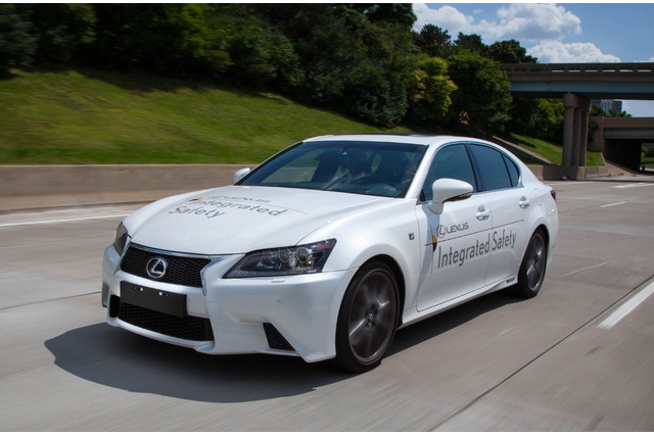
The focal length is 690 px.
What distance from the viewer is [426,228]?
5074 mm

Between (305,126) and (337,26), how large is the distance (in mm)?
12767

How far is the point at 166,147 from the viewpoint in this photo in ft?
69.1

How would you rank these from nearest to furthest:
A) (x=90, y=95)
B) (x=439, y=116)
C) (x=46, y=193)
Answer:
1. (x=46, y=193)
2. (x=90, y=95)
3. (x=439, y=116)

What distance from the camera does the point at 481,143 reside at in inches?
259

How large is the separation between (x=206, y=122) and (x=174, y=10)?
537 cm

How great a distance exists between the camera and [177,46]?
3111 cm

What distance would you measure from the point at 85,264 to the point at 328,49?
1494 inches

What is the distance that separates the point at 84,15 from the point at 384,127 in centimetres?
2326

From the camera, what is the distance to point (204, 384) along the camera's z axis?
420 cm

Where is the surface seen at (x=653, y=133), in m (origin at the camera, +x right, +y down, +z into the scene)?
(36.98, -9.55, 78.12)

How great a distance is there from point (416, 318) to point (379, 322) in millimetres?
490

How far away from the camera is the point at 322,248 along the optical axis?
13.8ft

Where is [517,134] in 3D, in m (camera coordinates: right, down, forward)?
(20.45, -8.93, 74.00)

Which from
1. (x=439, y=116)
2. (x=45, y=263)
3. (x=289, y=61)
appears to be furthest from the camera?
(x=439, y=116)

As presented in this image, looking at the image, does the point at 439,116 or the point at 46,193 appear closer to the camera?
the point at 46,193

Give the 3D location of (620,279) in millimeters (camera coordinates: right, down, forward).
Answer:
(3587, 755, 8422)

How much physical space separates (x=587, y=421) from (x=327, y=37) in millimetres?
41836

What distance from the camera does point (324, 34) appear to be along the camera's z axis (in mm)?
43656

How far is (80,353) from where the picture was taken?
15.5 feet

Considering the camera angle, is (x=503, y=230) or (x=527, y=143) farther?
(x=527, y=143)

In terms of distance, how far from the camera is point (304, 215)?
4.51m

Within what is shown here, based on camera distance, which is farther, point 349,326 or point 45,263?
point 45,263
